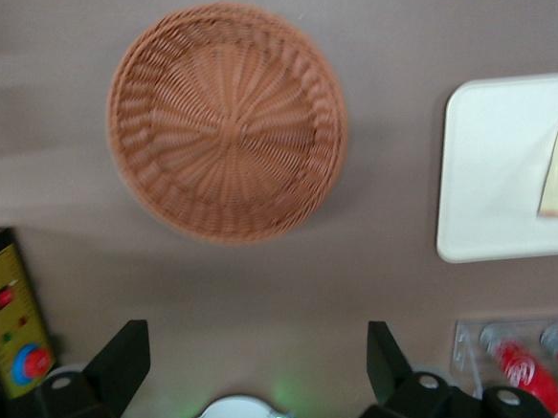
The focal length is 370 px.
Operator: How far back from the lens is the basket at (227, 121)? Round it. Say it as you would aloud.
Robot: forty-nine centimetres
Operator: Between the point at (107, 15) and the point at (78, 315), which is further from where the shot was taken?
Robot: the point at (78, 315)
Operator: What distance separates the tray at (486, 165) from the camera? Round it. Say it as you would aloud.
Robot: fifty-two centimetres
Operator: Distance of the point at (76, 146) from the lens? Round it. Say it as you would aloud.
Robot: fifty-two centimetres
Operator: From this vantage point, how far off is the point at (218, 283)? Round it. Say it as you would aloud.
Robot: sixty centimetres
